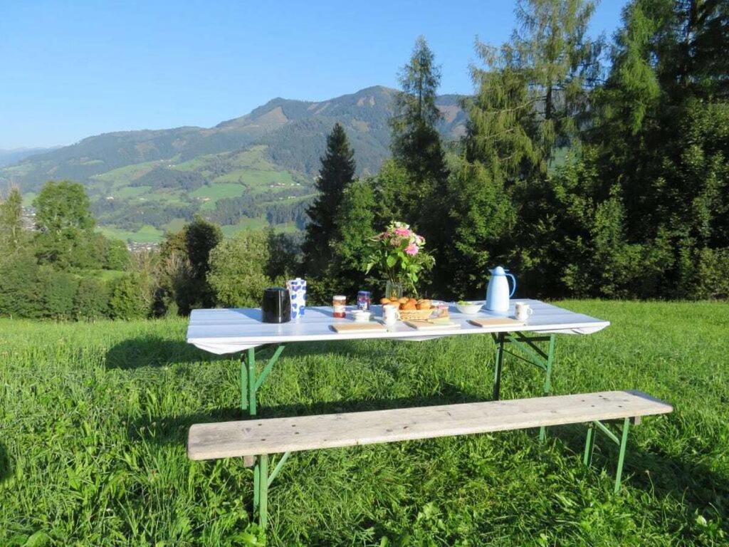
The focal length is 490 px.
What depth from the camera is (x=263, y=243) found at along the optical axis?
25.6 m

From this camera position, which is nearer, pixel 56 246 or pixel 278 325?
pixel 278 325

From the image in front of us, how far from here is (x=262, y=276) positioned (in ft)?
77.8

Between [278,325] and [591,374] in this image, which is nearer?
[278,325]

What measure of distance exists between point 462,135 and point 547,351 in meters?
15.3

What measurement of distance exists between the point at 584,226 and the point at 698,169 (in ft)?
10.2

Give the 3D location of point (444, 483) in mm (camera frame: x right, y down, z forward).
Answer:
(441, 1155, 2713)

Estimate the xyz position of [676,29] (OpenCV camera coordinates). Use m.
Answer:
(9.93, -7.76, 15.66)

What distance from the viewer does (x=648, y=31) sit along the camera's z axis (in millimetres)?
15273

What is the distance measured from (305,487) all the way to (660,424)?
8.05ft

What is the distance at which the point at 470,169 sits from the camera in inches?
692

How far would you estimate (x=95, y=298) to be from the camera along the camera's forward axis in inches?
1165

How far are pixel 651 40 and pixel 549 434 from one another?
55.7 ft

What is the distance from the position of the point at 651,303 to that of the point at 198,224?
88.2 ft

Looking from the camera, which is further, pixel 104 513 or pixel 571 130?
pixel 571 130

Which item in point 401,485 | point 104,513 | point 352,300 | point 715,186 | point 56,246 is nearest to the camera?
point 104,513

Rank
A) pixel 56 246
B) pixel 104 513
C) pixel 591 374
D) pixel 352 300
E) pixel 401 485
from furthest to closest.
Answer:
pixel 56 246, pixel 352 300, pixel 591 374, pixel 401 485, pixel 104 513

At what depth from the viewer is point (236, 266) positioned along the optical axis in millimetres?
23734

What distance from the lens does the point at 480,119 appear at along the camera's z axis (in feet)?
56.1

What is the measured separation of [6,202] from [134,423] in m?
38.5

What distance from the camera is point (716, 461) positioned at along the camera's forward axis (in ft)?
9.40

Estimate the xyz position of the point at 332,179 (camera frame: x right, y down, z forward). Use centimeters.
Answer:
(-221, -637, 3353)

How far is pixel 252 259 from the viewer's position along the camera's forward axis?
2448 centimetres
